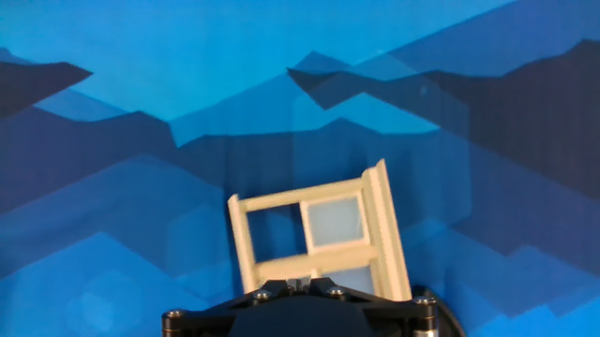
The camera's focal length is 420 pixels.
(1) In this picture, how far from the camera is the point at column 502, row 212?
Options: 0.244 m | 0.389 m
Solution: 0.389 m
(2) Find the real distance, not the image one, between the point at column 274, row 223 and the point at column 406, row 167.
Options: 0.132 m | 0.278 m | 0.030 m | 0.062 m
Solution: 0.132 m
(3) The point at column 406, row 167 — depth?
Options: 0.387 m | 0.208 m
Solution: 0.387 m
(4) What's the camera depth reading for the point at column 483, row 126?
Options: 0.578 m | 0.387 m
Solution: 0.387 m
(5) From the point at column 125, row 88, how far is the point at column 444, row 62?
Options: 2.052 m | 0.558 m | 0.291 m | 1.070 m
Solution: 0.291 m
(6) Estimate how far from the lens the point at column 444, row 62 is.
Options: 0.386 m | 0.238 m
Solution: 0.386 m
